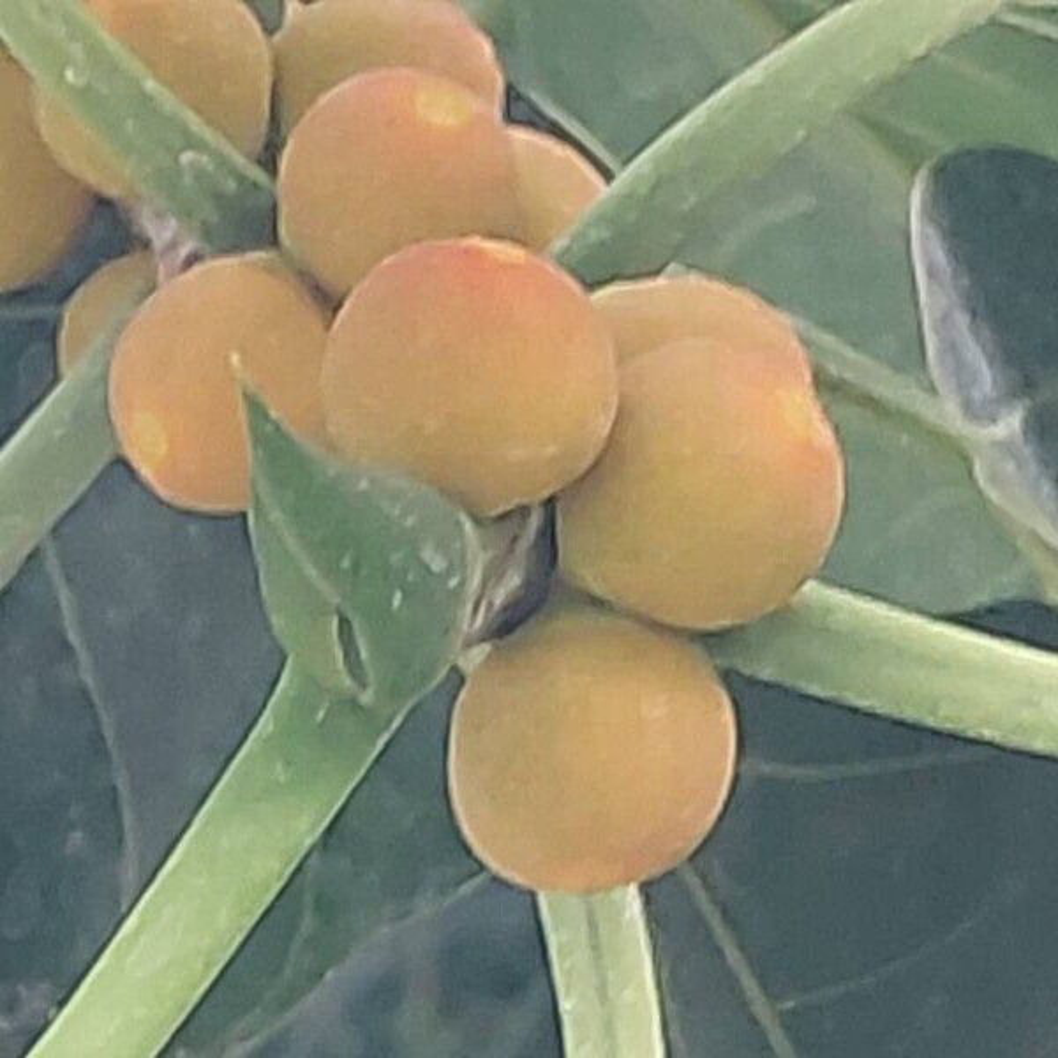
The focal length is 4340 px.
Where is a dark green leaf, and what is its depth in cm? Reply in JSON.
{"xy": [360, 570], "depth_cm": 14.6}
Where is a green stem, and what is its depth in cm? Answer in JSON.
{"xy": [221, 873], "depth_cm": 14.9}
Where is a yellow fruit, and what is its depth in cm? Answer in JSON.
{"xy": [471, 372], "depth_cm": 14.8}
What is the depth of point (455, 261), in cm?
14.9
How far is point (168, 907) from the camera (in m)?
0.15
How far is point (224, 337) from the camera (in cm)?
15.7
